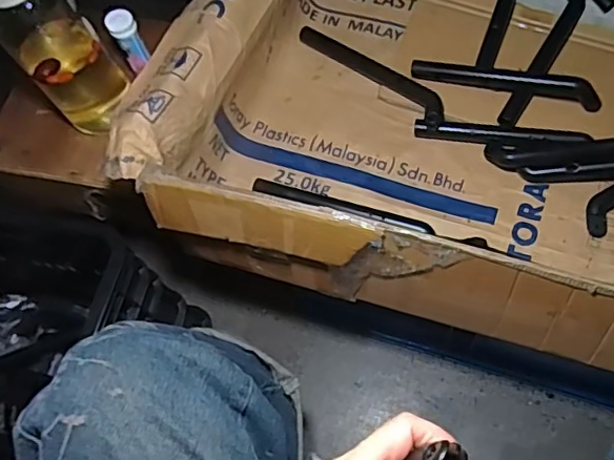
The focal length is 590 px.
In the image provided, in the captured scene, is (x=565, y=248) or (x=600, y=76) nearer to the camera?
(x=565, y=248)

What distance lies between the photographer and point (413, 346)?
34.33 inches

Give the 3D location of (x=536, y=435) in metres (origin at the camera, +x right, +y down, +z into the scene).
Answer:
(0.330, 0.297, 0.792)

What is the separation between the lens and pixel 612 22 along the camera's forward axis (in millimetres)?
742

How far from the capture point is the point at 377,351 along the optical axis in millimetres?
885

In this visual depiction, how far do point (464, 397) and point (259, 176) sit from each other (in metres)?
0.43

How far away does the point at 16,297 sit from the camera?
0.96 m

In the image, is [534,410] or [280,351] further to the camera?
[280,351]

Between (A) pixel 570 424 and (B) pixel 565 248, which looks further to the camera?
(A) pixel 570 424

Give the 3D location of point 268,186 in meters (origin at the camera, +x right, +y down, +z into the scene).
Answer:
(-0.043, -0.053, 0.747)

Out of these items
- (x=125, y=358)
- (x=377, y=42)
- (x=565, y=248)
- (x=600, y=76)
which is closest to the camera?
(x=125, y=358)

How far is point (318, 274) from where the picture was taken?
667mm

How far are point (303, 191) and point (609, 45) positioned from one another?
452mm

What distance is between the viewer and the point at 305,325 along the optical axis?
916 mm

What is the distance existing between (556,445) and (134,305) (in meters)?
0.59

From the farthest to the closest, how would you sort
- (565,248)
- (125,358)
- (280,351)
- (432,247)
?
(280,351) → (565,248) → (432,247) → (125,358)

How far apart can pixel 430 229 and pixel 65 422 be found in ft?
1.40

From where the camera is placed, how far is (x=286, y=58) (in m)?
0.82

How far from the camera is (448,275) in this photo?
0.59 metres

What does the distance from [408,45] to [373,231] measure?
0.34m

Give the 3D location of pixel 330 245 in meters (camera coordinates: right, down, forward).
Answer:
(0.026, 0.016, 0.598)

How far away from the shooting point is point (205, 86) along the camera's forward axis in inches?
27.32

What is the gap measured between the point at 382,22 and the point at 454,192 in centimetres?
28.0
